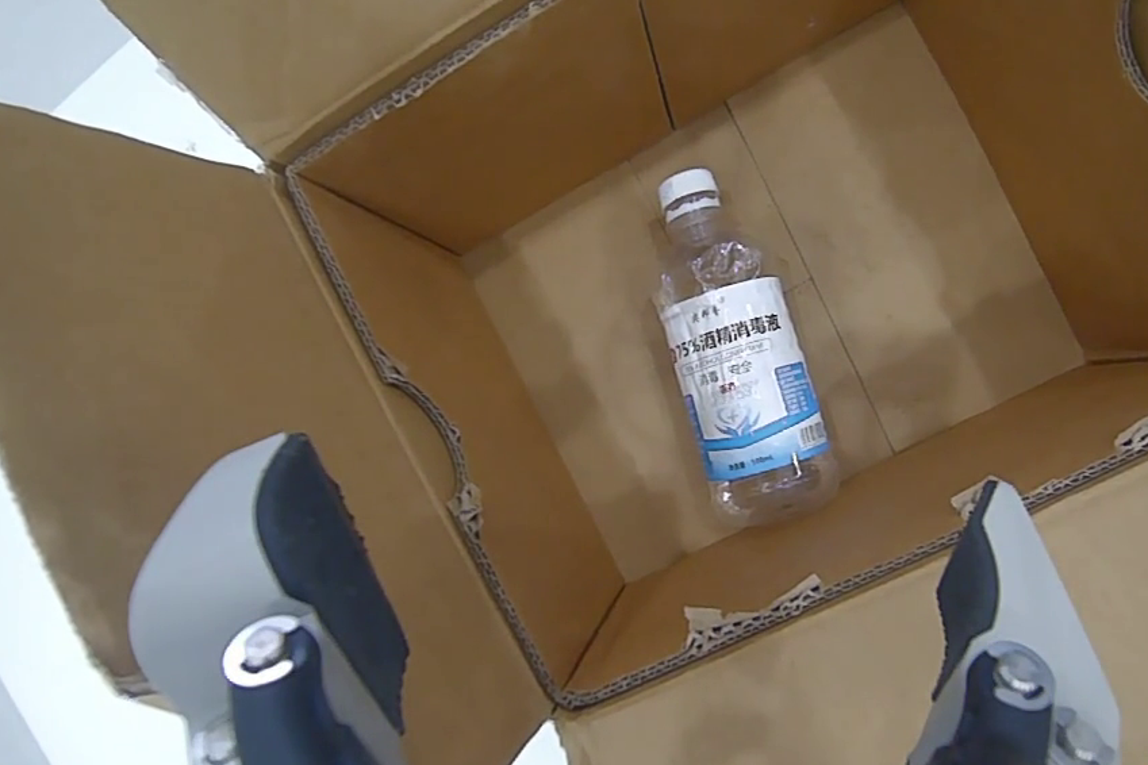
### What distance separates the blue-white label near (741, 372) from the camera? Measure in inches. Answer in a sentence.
Measured from the camera, the blue-white label near (741, 372) is 12.2 in away.

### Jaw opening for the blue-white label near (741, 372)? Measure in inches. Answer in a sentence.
The blue-white label near (741, 372) measures 2.4 in across.

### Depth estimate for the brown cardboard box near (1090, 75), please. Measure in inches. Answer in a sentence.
In this image, the depth of the brown cardboard box near (1090, 75) is roughly 9.6 in.

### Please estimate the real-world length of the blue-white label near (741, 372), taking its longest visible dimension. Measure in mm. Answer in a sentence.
Physically, the blue-white label near (741, 372) is about 90 mm in length.

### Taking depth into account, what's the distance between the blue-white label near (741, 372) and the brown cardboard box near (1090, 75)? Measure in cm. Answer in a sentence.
The distance of the blue-white label near (741, 372) from the brown cardboard box near (1090, 75) is about 18.2 cm.

